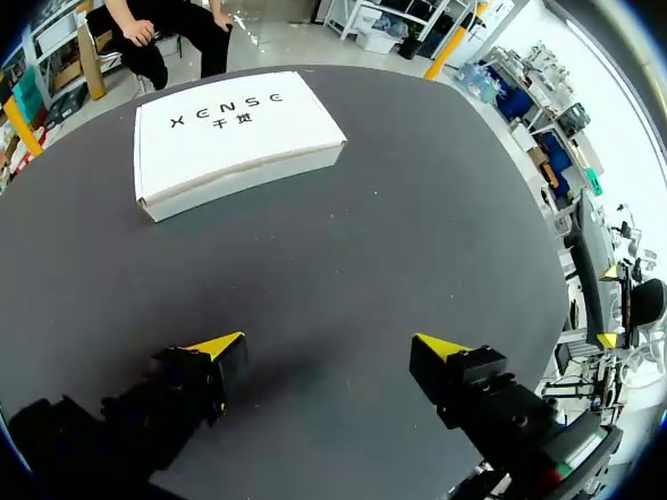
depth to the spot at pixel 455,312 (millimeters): 240
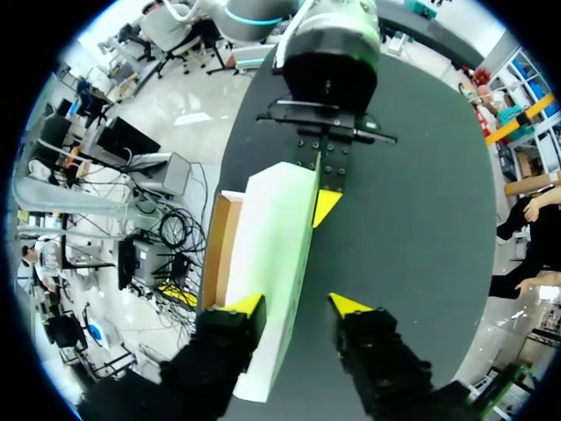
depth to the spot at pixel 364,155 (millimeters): 296
